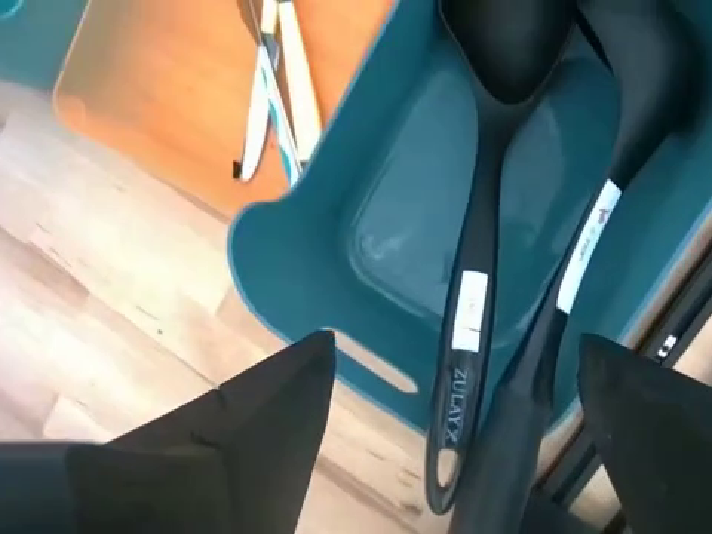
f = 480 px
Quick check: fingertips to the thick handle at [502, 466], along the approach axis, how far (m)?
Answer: 0.059m
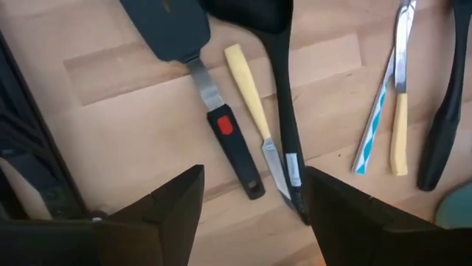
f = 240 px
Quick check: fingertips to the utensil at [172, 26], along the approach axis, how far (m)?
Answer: 0.160m
